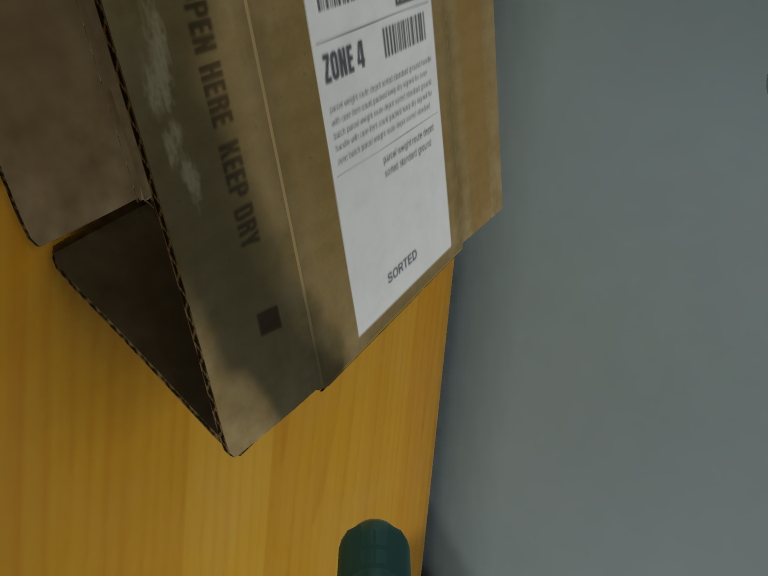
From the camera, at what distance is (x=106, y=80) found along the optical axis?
0.641 feet

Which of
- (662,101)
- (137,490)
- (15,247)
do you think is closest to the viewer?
(15,247)

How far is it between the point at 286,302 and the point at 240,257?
0.023 m

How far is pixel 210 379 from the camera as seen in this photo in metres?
0.172

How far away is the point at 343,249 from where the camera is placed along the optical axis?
0.685ft

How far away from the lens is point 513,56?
0.406 meters

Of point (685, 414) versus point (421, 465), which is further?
point (421, 465)

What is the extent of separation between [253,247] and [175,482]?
0.112 meters

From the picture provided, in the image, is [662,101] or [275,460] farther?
[662,101]

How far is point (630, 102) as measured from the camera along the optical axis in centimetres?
37.6

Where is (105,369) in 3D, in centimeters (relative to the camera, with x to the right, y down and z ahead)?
(-8.3, 2.4, 21.3)

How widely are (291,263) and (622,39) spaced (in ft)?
0.886

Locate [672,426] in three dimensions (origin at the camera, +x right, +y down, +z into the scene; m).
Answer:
(0.154, 0.074, 0.378)

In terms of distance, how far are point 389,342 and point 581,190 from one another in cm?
13.7

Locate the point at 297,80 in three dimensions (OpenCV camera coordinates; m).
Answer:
(-0.022, -0.052, 0.179)

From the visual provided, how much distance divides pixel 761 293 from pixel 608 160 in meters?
0.102

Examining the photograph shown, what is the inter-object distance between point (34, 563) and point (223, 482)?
77 mm

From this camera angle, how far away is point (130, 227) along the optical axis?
0.205 metres

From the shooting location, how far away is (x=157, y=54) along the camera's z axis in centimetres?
14.2

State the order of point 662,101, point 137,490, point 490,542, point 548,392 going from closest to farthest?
point 137,490, point 662,101, point 548,392, point 490,542

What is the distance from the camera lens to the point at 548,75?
0.397 m

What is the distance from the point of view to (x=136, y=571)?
0.236 meters
